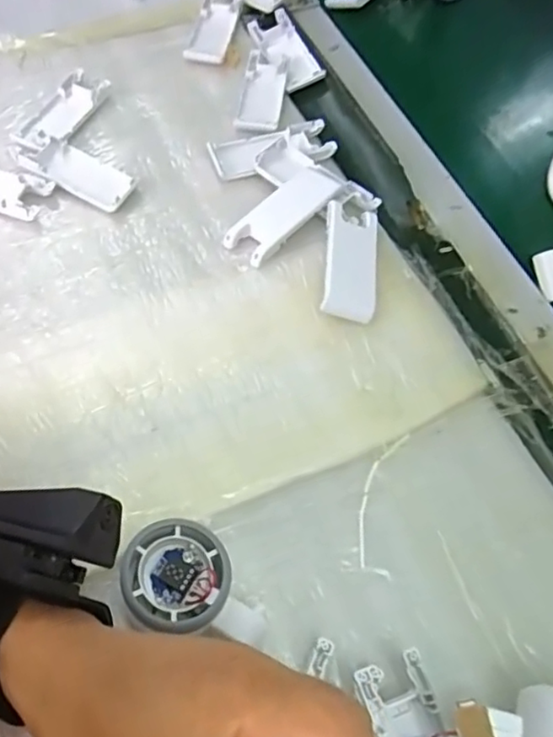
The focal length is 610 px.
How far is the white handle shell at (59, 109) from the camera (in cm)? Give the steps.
Edges: (102, 80), (34, 151)
Physical span ~ 8.9 cm
Apparent span = sqrt((102 - 34)**2 + (151 - 80)**2) = 98 px
Distance = focal length * physical span / apparent span = 610 * 8.9 / 98 = 55.4 cm
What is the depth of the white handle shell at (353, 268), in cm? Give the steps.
Edges: (352, 198), (345, 319)
Physical span ~ 9.3 cm
Apparent span = sqrt((352 - 345)**2 + (319 - 198)**2) = 121 px
Distance = focal length * physical span / apparent span = 610 * 9.3 / 121 = 46.9 cm
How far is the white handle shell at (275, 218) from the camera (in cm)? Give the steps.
Edges: (228, 249), (317, 168)
Physical span ~ 9.6 cm
Apparent span = sqrt((317 - 228)**2 + (249 - 168)**2) = 120 px
Distance = focal length * physical span / apparent span = 610 * 9.6 / 120 = 48.8 cm
